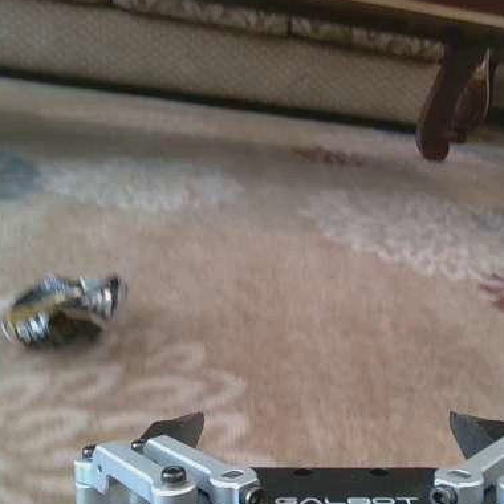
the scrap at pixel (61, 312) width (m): 0.09
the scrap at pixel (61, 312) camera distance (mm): 390
